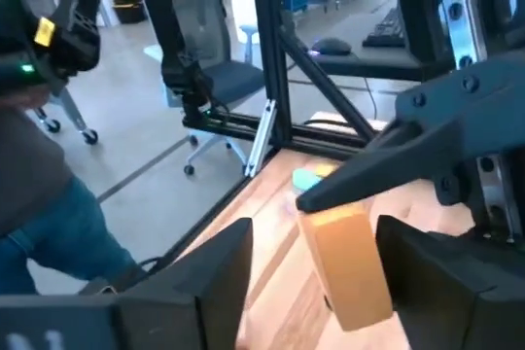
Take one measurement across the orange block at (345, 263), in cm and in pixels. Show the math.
True size: about 3.5 cm
Edges: (330, 209), (364, 327)
Size in the image = sqrt((364 - 330)^2 + (327 - 209)^2) = 123 px
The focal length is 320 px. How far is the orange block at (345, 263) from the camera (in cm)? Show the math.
Distance = focal length * true size / size in the image = 320 * 3.5 / 123 = 9.1 cm
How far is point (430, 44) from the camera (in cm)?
14.4
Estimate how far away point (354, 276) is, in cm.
8.7
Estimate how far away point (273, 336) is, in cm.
35.2
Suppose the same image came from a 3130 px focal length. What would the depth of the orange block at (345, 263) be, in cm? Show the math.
Distance = focal length * true size / size in the image = 3130 * 3.5 / 123 = 89.1 cm
